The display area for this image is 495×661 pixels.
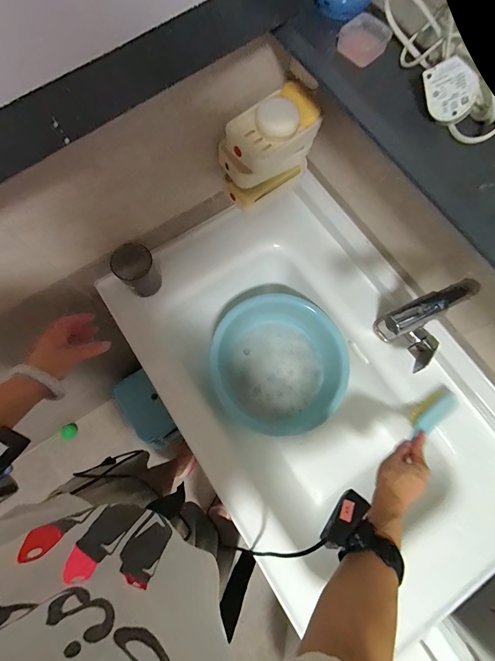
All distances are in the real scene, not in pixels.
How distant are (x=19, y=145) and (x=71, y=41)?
102 millimetres

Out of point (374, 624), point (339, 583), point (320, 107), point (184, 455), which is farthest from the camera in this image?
point (184, 455)

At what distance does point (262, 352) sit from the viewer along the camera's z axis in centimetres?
70.2

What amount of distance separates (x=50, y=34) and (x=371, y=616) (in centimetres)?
55.8

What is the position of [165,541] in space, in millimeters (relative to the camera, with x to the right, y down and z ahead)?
(-100, 257, 385)

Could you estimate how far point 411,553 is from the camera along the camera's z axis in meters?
0.578

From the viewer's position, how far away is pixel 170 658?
9.41 inches

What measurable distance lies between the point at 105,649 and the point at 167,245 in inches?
23.64

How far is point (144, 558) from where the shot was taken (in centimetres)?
35.0

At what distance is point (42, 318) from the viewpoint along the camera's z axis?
24.30 inches

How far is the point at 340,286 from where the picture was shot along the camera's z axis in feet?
2.271

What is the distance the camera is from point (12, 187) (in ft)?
1.239

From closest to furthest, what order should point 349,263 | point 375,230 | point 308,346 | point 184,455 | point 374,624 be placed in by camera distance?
point 374,624 < point 375,230 < point 349,263 < point 308,346 < point 184,455

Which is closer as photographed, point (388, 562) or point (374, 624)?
point (374, 624)

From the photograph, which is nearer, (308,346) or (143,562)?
(143,562)

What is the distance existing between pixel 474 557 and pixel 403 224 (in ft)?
1.882

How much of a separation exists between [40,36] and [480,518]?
850 millimetres

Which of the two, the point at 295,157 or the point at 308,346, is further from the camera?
the point at 308,346

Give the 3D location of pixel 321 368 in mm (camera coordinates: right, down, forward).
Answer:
(169, 85, 718)

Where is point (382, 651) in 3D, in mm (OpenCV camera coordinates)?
(125, 297, 292)

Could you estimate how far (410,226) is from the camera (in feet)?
1.749

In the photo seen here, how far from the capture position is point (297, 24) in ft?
1.272

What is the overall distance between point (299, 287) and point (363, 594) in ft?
1.839
